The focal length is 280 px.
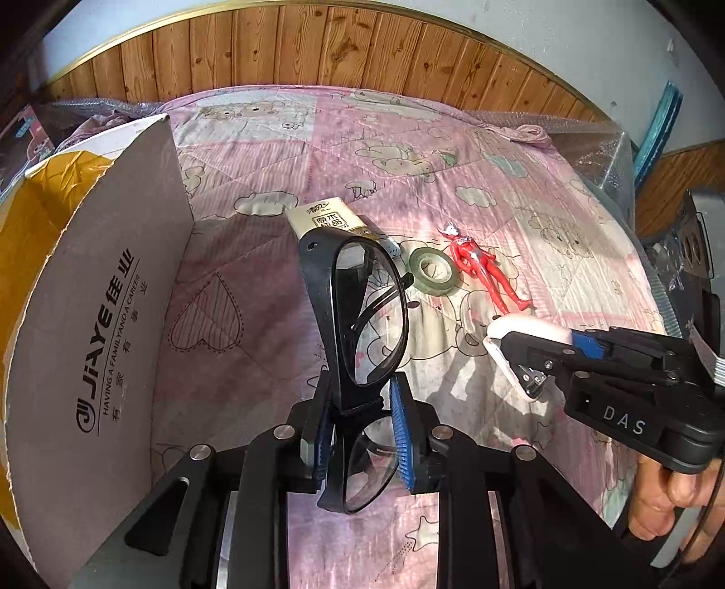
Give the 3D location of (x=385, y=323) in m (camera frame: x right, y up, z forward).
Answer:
(0.018, -0.013, 0.214)

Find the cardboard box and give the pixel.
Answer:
[104, 345]

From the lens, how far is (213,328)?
0.185 m

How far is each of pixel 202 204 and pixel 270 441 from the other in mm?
267

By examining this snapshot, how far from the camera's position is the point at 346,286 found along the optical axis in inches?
4.38

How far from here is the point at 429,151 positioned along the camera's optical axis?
37.8 centimetres

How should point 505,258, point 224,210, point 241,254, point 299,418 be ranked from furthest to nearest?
point 505,258, point 224,210, point 241,254, point 299,418

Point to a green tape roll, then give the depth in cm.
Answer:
(433, 267), 25.3 cm

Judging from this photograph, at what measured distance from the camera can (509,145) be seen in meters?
0.497

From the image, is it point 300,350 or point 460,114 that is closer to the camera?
point 300,350

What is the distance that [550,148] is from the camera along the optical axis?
492mm

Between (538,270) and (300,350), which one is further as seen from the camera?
(538,270)

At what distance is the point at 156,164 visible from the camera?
134 mm

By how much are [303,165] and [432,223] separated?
16.9 cm

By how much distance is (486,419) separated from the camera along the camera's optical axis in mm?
185

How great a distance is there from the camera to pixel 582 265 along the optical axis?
1.047 ft

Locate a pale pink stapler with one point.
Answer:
[534,326]

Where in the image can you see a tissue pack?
(329,220)

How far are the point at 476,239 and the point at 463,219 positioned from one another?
3.3 cm

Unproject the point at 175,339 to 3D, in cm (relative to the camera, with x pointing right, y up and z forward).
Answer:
(-14.0, -2.4, 17.4)

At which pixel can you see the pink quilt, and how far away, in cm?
[521, 190], 38.1 cm

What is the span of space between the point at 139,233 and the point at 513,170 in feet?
1.815
